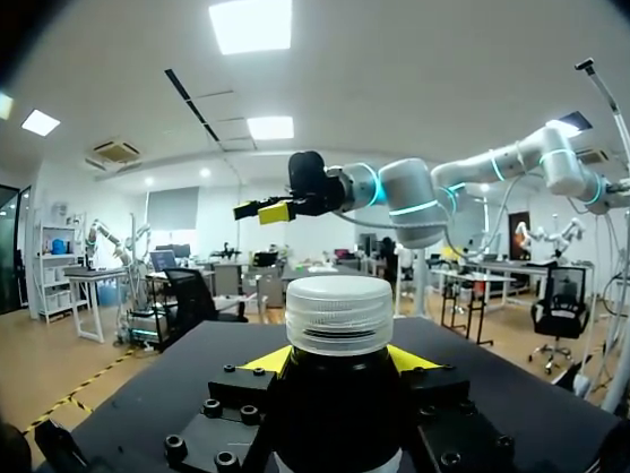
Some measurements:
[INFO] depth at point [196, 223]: 466 centimeters
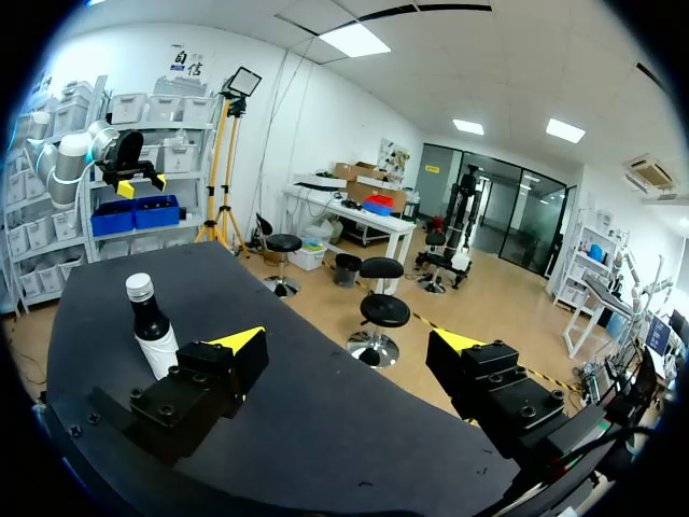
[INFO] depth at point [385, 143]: 398 centimeters
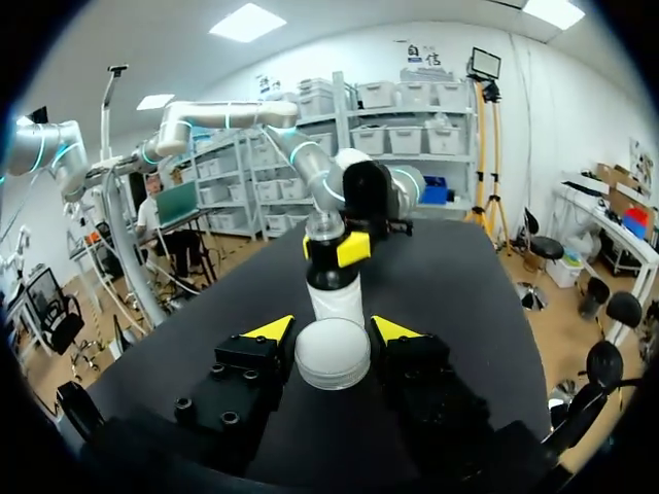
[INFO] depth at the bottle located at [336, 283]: 23 centimeters
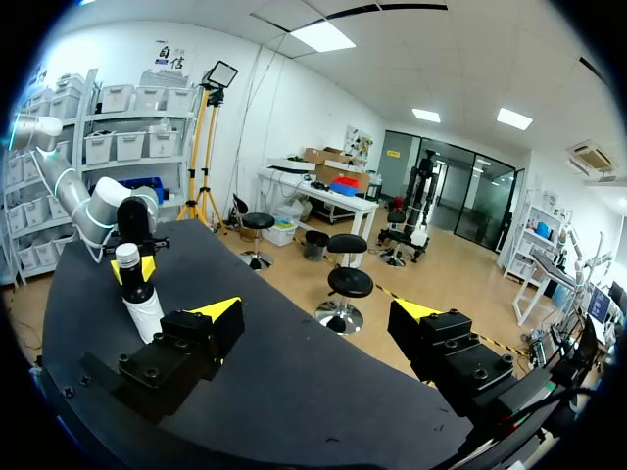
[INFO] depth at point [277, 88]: 236 centimeters
